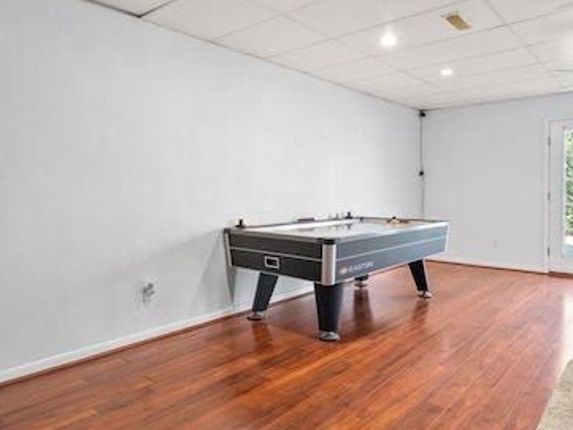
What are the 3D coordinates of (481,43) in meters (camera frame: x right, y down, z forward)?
(1.70, -1.49, 3.54)

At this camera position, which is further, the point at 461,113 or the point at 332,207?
the point at 461,113

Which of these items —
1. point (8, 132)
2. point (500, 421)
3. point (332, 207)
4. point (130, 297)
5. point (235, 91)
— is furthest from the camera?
point (332, 207)

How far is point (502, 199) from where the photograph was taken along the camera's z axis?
595cm

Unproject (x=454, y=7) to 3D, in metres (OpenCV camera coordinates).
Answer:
(1.17, -1.44, 2.84)

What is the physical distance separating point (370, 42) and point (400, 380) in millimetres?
2671

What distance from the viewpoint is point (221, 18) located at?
317 centimetres

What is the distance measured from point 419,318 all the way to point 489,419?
1.63 metres

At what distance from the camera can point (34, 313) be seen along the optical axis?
284 centimetres

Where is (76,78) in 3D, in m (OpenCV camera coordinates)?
(-1.37, -0.91, 2.98)

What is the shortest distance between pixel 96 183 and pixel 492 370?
289 centimetres

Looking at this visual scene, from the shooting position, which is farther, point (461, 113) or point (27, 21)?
point (461, 113)

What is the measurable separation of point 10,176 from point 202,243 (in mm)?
1445

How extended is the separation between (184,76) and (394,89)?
2869 millimetres

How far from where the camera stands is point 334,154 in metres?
5.06

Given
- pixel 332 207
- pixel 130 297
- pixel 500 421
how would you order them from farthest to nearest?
1. pixel 332 207
2. pixel 130 297
3. pixel 500 421

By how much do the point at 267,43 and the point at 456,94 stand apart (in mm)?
3068

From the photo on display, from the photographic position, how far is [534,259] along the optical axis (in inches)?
223

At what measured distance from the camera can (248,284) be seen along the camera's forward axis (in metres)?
4.10

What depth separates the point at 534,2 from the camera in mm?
2702

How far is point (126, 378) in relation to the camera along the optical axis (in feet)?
9.10

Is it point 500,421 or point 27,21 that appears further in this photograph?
point 27,21

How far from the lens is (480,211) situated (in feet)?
20.2
